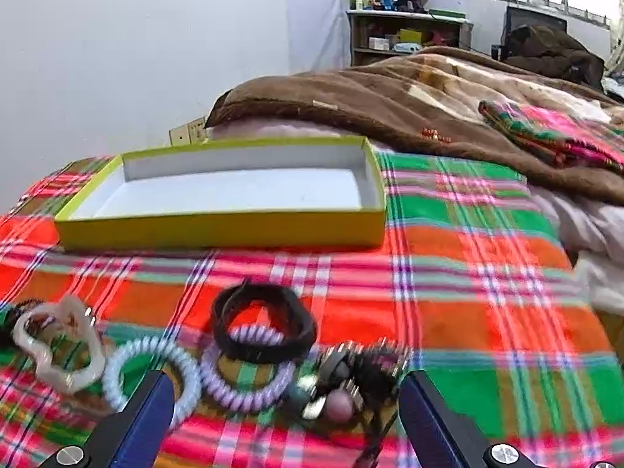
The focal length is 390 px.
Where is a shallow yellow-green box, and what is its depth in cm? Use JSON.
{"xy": [256, 193], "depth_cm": 35.6}
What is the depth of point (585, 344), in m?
0.187
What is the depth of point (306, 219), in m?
0.270
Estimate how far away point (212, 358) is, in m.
0.203
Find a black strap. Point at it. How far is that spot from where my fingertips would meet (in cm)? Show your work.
Where the fingertips would meet: pixel (287, 385), depth ≈ 12.9 cm
Black strap: pixel (284, 306), depth ≈ 22.3 cm
Ahead = object depth - fingertip depth = 22.3 - 12.9 = 9.4 cm
Right of the fingertips ≈ -0.1 cm
Down from the fingertips ≈ -2.1 cm
Distance = sqrt(ahead^2 + right^2 + down^2) = sqrt(9.4^2 + (-0.1)^2 + (-2.1)^2) = 9.6 cm
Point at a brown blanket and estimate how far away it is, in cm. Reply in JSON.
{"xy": [399, 98], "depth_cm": 64.0}
